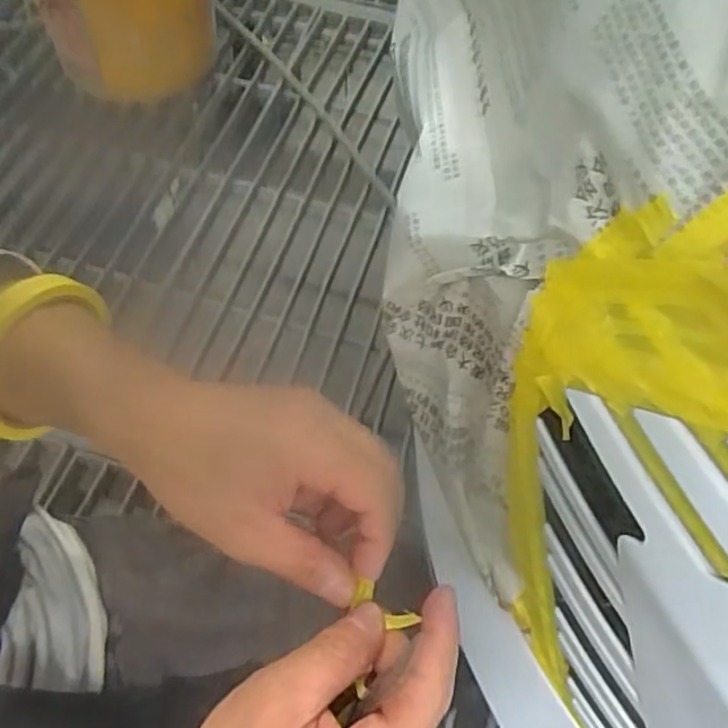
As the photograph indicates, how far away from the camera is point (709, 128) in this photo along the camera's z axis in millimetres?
187

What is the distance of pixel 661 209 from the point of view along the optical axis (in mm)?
204

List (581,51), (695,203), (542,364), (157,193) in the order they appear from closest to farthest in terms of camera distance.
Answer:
(695,203) → (581,51) → (542,364) → (157,193)

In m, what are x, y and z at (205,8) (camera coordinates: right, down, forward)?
(-0.227, -0.515, 1.026)

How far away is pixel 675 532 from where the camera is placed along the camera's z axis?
0.709ft

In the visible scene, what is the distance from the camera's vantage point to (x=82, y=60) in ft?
3.436

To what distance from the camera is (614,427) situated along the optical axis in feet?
0.770

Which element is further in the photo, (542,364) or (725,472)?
(542,364)

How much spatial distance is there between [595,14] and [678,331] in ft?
0.327

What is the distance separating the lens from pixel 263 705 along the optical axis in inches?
10.37

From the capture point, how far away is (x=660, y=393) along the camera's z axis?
21.9 cm

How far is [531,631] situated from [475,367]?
0.549ft

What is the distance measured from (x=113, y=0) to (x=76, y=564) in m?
0.911

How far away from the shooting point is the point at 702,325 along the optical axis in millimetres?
204

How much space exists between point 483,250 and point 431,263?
0.090 ft

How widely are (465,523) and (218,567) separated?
0.681 feet

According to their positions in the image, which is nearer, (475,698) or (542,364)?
(542,364)

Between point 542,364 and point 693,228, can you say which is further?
point 542,364

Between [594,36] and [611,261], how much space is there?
69 millimetres

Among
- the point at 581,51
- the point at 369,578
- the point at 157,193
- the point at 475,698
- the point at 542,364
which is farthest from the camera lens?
the point at 157,193

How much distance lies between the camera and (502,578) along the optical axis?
1.275 ft

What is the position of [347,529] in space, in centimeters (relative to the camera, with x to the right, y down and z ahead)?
(-0.8, 7.9, 33.9)

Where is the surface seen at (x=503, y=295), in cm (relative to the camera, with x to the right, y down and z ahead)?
(5.5, -2.7, 27.6)
